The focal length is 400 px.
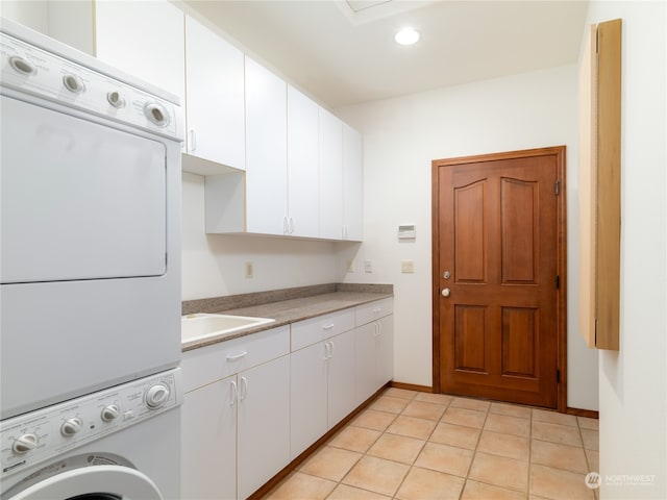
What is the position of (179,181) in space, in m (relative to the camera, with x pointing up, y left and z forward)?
(0.20, 0.45, 1.16)

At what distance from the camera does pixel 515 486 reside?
2055mm

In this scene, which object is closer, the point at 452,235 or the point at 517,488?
the point at 517,488

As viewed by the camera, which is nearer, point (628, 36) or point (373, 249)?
point (628, 36)

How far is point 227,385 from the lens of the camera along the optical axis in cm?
169

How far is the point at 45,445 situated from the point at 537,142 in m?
3.38

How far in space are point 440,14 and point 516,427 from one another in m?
2.73

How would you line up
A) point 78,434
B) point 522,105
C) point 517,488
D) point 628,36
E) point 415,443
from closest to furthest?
point 78,434, point 628,36, point 517,488, point 415,443, point 522,105

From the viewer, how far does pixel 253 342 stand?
185 centimetres

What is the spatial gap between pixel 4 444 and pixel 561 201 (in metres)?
3.31

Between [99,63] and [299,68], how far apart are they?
7.45 feet

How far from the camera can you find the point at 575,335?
9.62 ft

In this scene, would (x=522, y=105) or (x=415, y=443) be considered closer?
(x=415, y=443)

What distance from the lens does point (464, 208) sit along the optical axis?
331 centimetres

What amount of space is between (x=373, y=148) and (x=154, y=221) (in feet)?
9.42

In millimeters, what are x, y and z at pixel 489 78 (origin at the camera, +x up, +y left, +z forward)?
(1397, -1270, 3221)

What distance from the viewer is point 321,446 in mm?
2480

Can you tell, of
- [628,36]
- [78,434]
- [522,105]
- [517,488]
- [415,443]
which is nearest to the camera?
[78,434]

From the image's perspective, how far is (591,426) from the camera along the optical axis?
108 inches

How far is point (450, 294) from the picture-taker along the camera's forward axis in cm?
335

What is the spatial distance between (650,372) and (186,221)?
2.08 meters

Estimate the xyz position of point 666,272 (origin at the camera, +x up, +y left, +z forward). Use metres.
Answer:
(-0.05, -0.74, 0.88)

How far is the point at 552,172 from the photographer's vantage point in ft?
9.89
